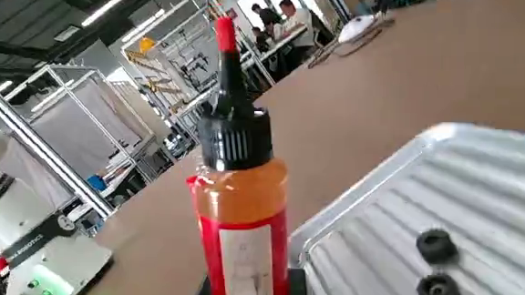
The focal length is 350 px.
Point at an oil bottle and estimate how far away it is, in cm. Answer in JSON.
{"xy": [238, 188], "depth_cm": 10.4}
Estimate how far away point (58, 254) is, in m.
0.646
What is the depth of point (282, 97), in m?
1.045
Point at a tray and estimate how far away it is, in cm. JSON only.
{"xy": [491, 186], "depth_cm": 24.4}
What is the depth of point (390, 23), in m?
0.945
